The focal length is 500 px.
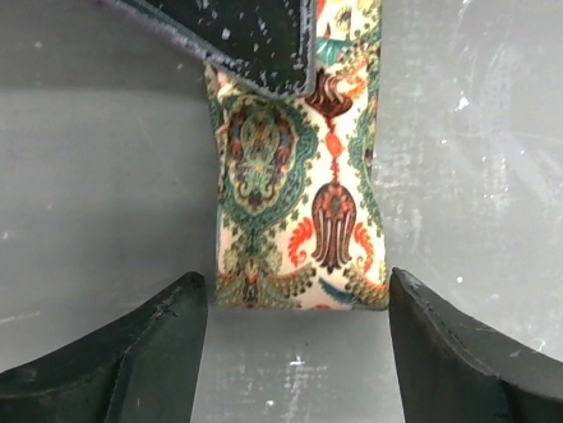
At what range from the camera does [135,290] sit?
0.152 metres

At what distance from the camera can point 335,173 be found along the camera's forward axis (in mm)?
124

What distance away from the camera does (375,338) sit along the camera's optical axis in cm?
15.9

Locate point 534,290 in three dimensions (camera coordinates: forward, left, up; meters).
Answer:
(0.159, -0.082, -0.026)

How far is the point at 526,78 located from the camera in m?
0.146

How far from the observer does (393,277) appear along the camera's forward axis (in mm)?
143

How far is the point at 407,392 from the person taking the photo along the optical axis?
121 millimetres

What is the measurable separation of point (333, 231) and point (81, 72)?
0.083 meters

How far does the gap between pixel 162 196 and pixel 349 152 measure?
0.057 m

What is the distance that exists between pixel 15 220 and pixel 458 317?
12.3 centimetres

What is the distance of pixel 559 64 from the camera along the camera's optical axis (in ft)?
0.480

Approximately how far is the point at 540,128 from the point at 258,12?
0.313 ft

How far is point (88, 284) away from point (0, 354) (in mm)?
36

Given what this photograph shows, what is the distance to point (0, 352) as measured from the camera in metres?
0.152

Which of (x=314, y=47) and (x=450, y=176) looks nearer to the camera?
(x=314, y=47)

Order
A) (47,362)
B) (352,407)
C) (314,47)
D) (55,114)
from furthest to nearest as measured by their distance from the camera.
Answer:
(352,407)
(55,114)
(314,47)
(47,362)

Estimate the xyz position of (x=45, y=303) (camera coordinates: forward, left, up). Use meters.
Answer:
(0.151, 0.071, -0.028)

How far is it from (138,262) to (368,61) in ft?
0.287

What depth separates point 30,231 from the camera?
0.480 feet

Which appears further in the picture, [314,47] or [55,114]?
[55,114]

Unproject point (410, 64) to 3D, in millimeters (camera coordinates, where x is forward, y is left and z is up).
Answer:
(144, -37, 42)

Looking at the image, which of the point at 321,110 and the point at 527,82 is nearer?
the point at 321,110

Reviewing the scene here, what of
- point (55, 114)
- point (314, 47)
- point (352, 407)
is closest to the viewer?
point (314, 47)
